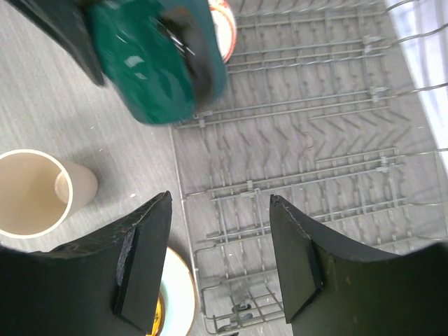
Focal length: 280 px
### How far must the jaws travel forward to reach the level of the dish rack at pixel x=319, y=125 (centimetres)?
25.7

### Check the distance from my fingertips to the beige handleless cup at pixel x=44, y=188. Answer in centimetres.
32.5

### Side of the dish rack at pixel x=319, y=125 with respect to the end effector: left or right?
right

